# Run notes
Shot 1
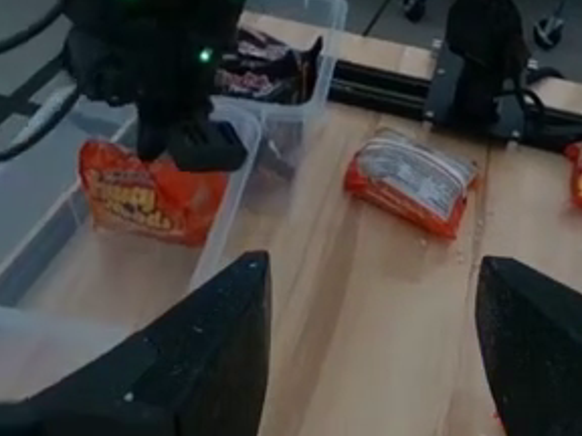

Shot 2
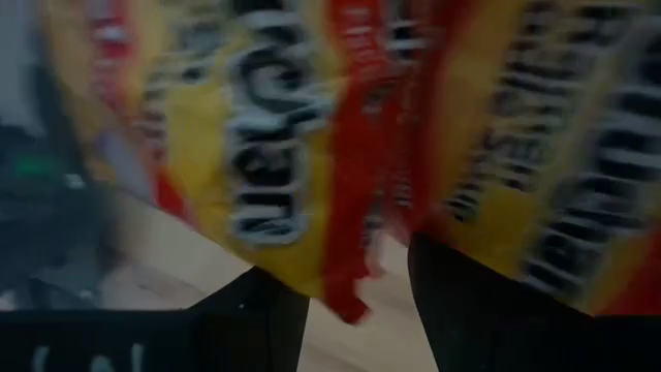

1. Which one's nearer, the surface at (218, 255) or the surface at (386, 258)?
the surface at (386, 258)
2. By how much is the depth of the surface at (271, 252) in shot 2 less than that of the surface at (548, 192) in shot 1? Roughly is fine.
67 centimeters
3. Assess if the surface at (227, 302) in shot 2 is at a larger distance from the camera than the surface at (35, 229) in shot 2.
no
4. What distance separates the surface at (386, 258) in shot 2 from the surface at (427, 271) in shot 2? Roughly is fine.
roughly 9 centimeters
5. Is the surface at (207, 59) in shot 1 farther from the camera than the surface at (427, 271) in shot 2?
yes
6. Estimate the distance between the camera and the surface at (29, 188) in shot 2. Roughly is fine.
roughly 19 centimeters
